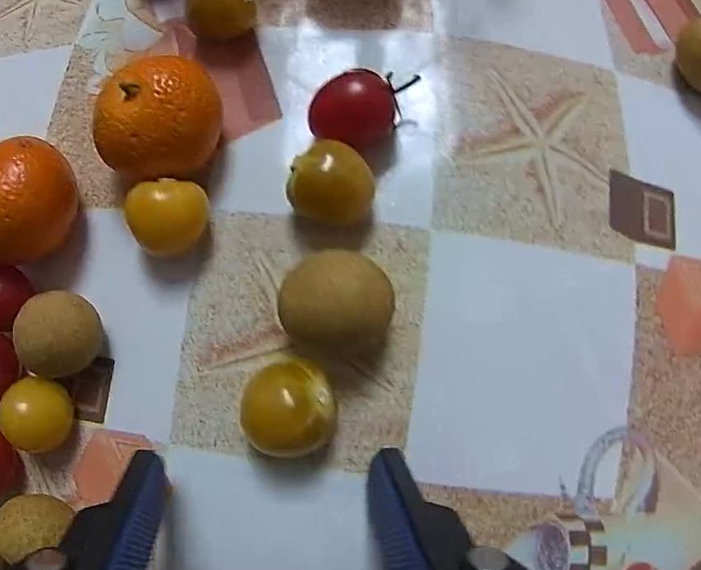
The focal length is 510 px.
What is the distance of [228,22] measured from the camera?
5.44 inches

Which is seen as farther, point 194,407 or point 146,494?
point 194,407

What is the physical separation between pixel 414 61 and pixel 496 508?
12.9cm

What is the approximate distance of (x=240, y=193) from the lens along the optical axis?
0.140 meters

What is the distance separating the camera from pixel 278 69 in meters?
0.147

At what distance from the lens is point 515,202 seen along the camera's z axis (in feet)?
0.448

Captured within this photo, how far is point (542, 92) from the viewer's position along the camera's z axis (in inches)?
5.64

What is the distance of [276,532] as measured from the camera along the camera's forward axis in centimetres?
12.2

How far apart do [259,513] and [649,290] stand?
12.6 centimetres

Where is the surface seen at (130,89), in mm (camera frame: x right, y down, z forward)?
(-53, -51, 114)

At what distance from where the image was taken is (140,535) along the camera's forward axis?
0.087m

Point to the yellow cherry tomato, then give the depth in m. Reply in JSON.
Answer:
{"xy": [288, 405], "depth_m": 0.109}

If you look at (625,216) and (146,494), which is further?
(625,216)

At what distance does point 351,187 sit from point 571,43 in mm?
98

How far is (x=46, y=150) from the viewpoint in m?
0.121

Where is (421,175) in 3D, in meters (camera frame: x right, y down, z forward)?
(0.020, -0.030, 0.139)

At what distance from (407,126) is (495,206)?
1.31 inches

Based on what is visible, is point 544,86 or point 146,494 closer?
point 146,494
